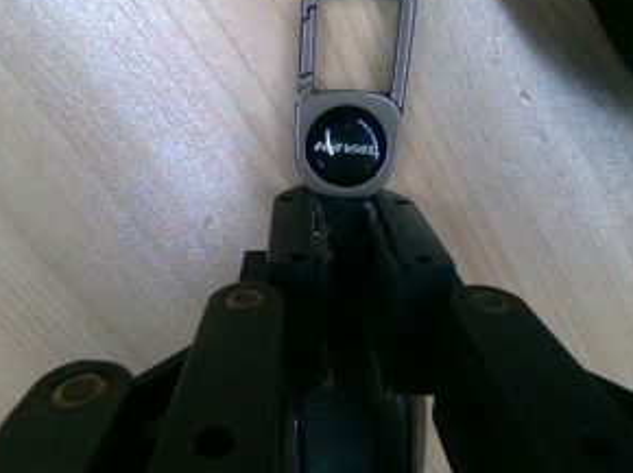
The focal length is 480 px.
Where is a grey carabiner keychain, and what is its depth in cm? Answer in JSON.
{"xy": [352, 114], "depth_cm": 8.0}
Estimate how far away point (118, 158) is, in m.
0.104
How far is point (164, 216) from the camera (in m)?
0.108
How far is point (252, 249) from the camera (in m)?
0.110
